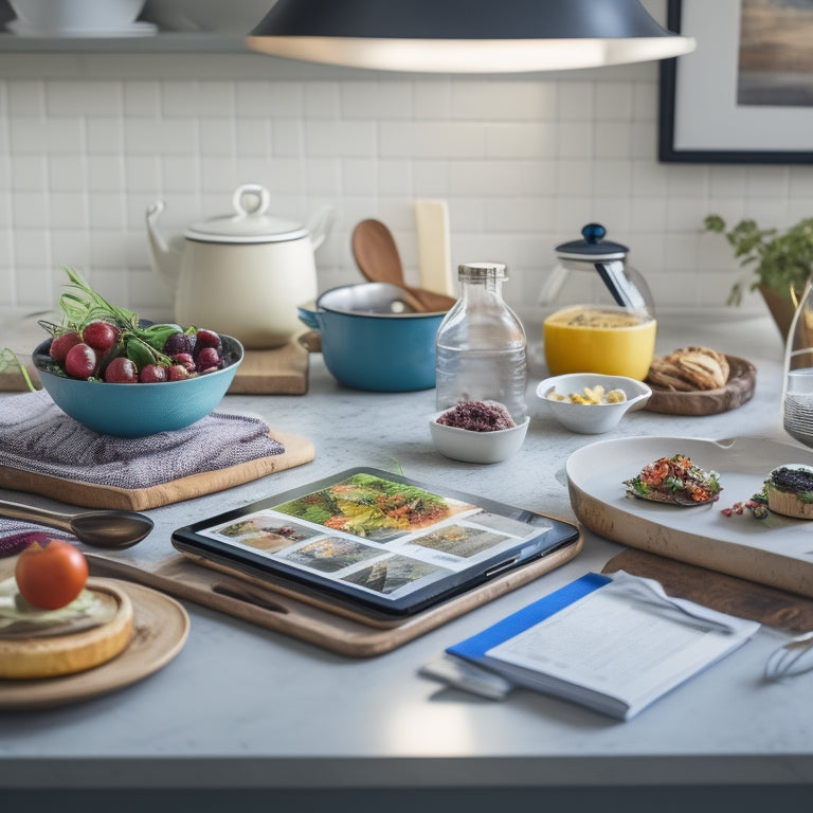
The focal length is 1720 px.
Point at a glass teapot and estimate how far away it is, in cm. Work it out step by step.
Location: (597, 310)
Edge pixels: (582, 229), (610, 375)
Size in pixels = √((610 - 582)² + (375 - 229)²) = 149 px
True size ≈ 15.5 cm
Distance = focal length × true size / size in pixels = 1720 × 15.5 / 149 = 178.9 cm
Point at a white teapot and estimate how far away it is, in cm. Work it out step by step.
Location: (241, 269)
Edge pixels: (152, 260), (315, 275)
Size in pixels = √((315 - 152)² + (275 - 260)²) = 164 px
True size ≈ 17.9 cm
Distance = focal length × true size / size in pixels = 1720 × 17.9 / 164 = 187.7 cm
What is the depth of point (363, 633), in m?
1.26
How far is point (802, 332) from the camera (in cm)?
170.0
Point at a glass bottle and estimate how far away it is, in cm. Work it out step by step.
Location: (483, 345)
Edge pixels: (476, 263), (485, 400)
Size in pixels = √((485 - 476)² + (400 - 263)²) = 137 px
True size ≈ 13.4 cm
Distance = focal length × true size / size in pixels = 1720 × 13.4 / 137 = 168.2 cm
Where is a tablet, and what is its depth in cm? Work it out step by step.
Location: (375, 541)
Edge pixels: (172, 538), (575, 541)
Size in pixels = √((575 - 172)² + (541 - 538)²) = 403 px
True size ≈ 32.1 cm
Distance = focal length × true size / size in pixels = 1720 × 32.1 / 403 = 137.0 cm
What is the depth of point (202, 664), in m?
1.24
